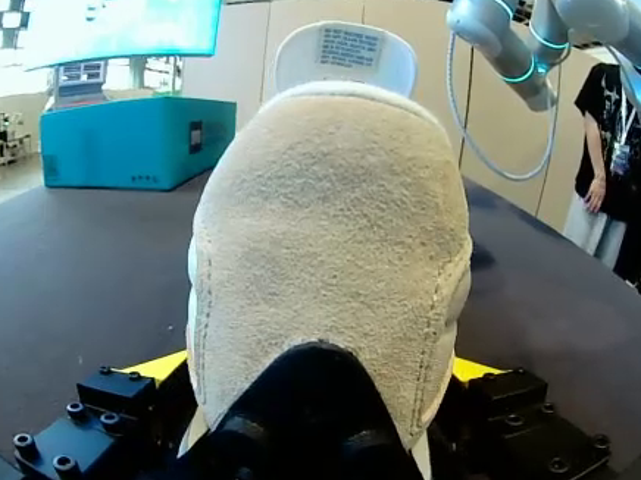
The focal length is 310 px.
Q: am i right that the surface at (465, 391) is further from camera than the surface at (516, 109)
A: No
Q: am i right that the surface at (499, 267) is further from camera than the surface at (506, 165)
A: No
Q: am i right that the surface at (424, 55) is further from camera than the surface at (63, 244)
A: Yes
Q: Could you tell me how far apart the surface at (499, 267) and the surface at (516, 109) really are? (Unit: centimeters)
A: 224
Q: Let me know the depth of the surface at (415, 13). (Unit: centimeters)
A: 172
Q: From the surface at (506, 165), how far is the surface at (465, 391)? (Unit: centimeters)
A: 244
Q: How far apart are the surface at (424, 55) and the surface at (415, 13) in real space, point to point? (Unit: centimeters)
A: 34
